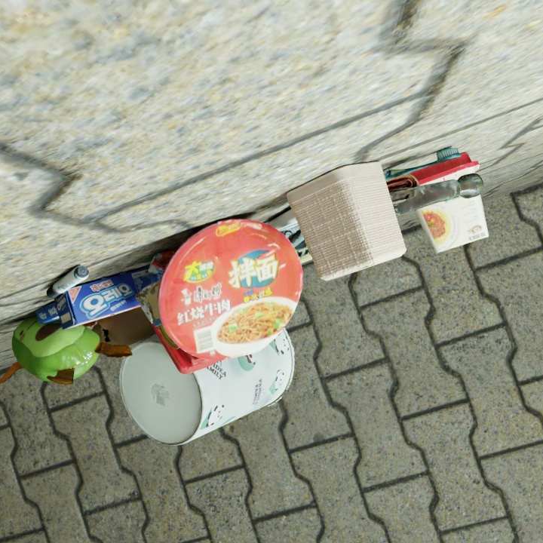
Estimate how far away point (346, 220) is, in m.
0.74
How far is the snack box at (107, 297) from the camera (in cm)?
104.6
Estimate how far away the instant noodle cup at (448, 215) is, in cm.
102.2
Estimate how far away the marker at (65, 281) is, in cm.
85.7
